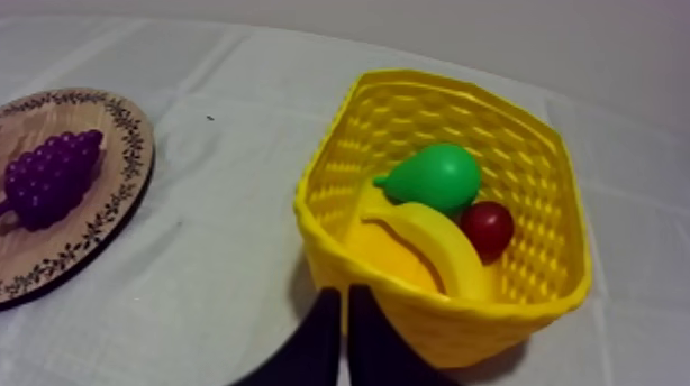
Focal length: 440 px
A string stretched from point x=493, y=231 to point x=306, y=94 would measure 11 in.
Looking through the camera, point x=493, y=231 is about 13 in away.
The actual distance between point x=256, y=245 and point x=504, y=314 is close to 8 in.
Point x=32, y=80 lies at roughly 19 in from the camera.
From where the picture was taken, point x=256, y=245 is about 13 in away.
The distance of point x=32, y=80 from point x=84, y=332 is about 16 in.
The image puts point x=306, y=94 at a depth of 20 in.
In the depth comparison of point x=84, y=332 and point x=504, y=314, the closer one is point x=504, y=314.
